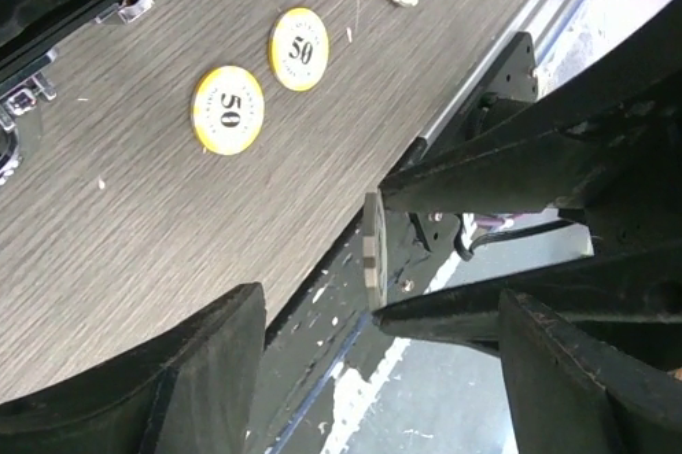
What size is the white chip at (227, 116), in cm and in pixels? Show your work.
Actual span ≈ 3.9 cm
Endpoints: (227, 66), (227, 154)
Span in pixels = 154 - 66 = 88 px
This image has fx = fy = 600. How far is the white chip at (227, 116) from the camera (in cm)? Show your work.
Distance = focal length · actual span / span in pixels = 600 · 3.9 / 88 = 26.6 cm
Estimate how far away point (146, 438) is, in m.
0.08
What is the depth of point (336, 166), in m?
0.34
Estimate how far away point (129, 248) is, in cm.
24.6
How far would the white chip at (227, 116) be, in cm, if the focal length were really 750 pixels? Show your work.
Distance = focal length · actual span / span in pixels = 750 · 3.9 / 88 = 33.2 cm
